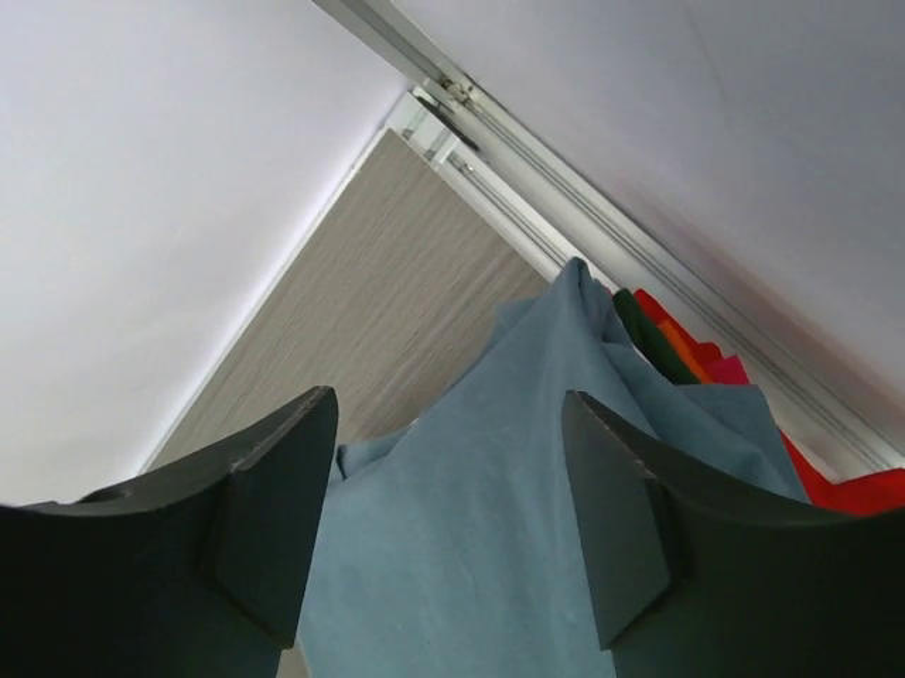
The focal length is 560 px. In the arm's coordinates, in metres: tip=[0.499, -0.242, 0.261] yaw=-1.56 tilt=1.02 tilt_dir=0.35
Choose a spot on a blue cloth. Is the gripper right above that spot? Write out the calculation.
Blue cloth: at (447, 568)
Where the gripper would land: (548, 393)
Error right in the image ≈ -0.051 m
Error up in the image ≈ -0.082 m
Image right, in the arm's axes = (cos(yaw), sin(yaw)) = (cos(-1.56), sin(-1.56)) = (0.011, -1.000)
Image up, in the arm's axes = (-sin(yaw), cos(yaw)) = (1.000, 0.011)
Move = error right × image right + error up × image up = -0.051 × (0.011, -1.000) + (-0.082) × (1.000, 0.011) = (-0.083, 0.050) m
New position = tip + move = (0.499, -0.242) + (-0.083, 0.050) = (0.416, -0.192) m
Distance to move = √((-0.083)² + 0.050²) = 0.097 m
Lined up (within 0.02 m)? 0.097 ≥ 0.02, so no
